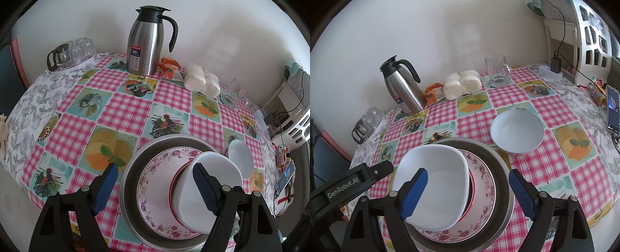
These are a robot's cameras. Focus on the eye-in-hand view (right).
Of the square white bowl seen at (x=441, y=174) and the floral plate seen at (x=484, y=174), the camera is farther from the floral plate.
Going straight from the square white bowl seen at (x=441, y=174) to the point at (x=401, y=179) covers 6.1 centimeters.
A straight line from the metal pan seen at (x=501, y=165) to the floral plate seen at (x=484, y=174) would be 3.4 centimeters long.
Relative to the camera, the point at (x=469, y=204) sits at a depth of 13.5 centimeters.
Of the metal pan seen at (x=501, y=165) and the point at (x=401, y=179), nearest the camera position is the point at (x=401, y=179).
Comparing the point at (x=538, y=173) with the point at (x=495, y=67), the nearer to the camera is the point at (x=538, y=173).
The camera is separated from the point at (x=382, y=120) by 58.0 centimeters.
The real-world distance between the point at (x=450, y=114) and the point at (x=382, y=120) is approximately 48.1 centimeters.
